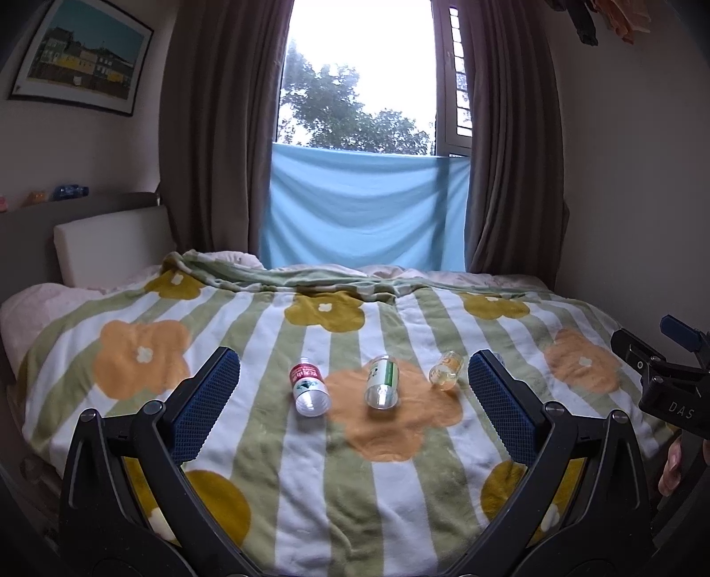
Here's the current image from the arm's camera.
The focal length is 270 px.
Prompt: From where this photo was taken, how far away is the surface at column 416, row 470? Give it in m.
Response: 0.35

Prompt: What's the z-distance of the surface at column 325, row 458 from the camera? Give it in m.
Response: 0.37

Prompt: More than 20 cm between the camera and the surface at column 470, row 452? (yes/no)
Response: yes

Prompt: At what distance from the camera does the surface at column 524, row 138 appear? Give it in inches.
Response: 42

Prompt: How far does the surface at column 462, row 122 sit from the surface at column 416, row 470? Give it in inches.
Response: 63

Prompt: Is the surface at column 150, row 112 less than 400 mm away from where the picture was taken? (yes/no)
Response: no

